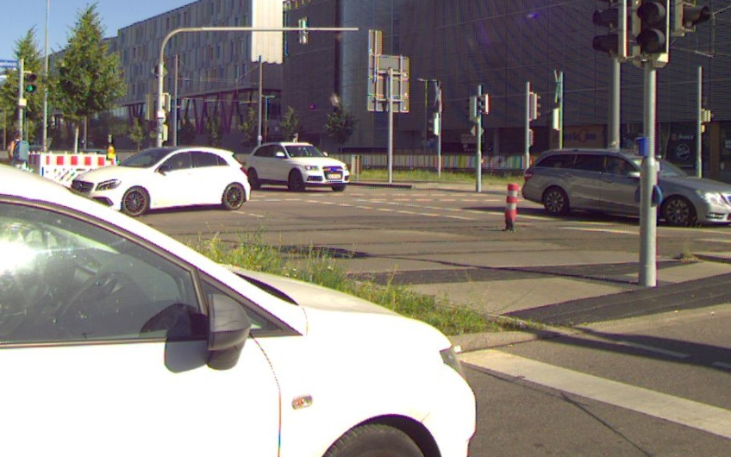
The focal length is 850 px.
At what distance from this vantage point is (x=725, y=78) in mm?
69366

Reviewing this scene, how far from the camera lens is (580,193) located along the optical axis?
19786 millimetres

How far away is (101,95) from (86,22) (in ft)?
10.2

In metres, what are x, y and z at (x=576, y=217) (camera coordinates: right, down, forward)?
(4.12, -0.26, 17.91)

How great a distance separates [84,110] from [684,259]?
29.2m

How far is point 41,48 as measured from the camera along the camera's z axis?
38.0 m

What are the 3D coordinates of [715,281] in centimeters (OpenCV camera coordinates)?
(358, 49, 962)

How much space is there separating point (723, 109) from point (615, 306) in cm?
6758

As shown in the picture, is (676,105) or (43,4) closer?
(43,4)

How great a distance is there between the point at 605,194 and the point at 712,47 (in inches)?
2242

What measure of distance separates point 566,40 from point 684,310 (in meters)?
77.4

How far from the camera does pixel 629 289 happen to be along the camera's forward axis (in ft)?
29.5

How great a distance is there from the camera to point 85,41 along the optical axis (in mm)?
33929

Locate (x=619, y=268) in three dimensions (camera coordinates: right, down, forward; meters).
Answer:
(2.80, 0.39, 10.21)

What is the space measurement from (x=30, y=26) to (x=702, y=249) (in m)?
38.8

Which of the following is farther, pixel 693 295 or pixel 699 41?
pixel 699 41

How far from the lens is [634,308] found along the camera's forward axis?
7.97 m

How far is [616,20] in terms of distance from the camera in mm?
9365

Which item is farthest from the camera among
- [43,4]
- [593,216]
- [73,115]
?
[43,4]

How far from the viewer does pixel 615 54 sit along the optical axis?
9.52m

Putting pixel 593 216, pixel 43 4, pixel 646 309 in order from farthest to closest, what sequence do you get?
pixel 43 4 > pixel 593 216 > pixel 646 309

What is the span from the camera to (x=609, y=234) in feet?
46.6

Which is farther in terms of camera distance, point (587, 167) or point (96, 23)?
point (96, 23)
